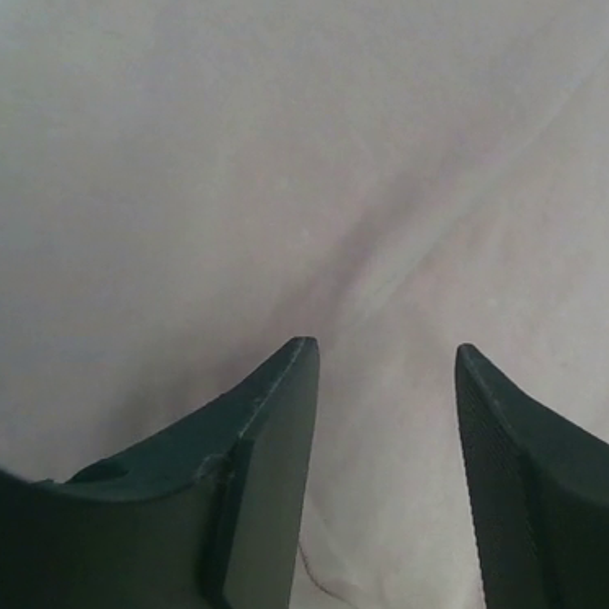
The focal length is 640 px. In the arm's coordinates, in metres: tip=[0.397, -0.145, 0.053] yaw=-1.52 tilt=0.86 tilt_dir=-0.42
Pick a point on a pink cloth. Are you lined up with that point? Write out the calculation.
Pink cloth: pixel (586, 131)
Where the gripper would land if lowered vertically: (323, 326)
Gap right in the picture ≈ 0.094 m
Gap up in the picture ≈ 0.057 m
Picture right, in the arm's axes = (cos(yaw), sin(yaw)) = (cos(-1.52), sin(-1.52)) = (0.051, -0.999)
Picture up, in the arm's axes = (-sin(yaw), cos(yaw)) = (0.999, 0.051)
Move = gap right × picture right + gap up × picture up = 0.094 × (0.051, -0.999) + 0.057 × (0.999, 0.051) = (0.062, -0.091) m
Goal = tip + move = (0.397, -0.145) + (0.062, -0.091) = (0.459, -0.236) m
Distance to move = √(0.062² + (-0.091)²) = 0.110 m
Lined up (within 0.02 m)? 0.110 ≥ 0.02, so no
